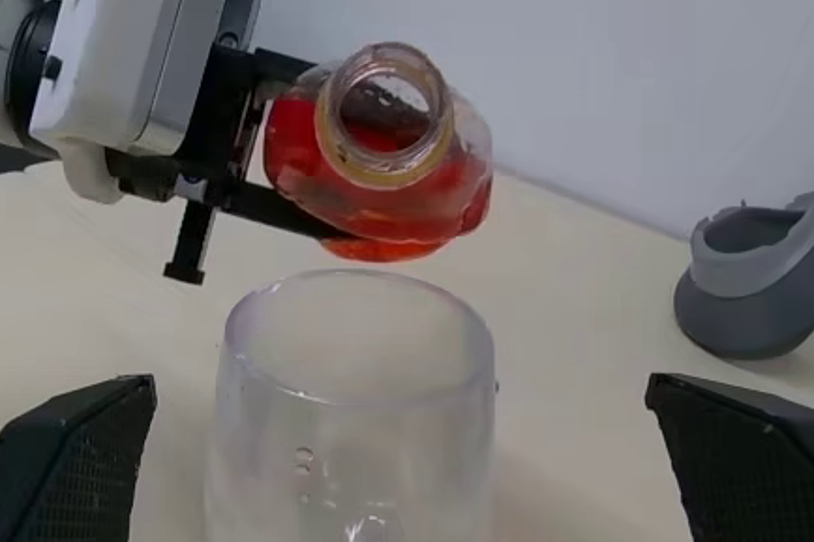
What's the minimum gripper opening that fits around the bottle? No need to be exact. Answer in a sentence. To grasp the bottle, the gripper must open about 6 cm.
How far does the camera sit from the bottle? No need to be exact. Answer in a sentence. From the viewpoint of this photo, the bottle is 18 cm away.
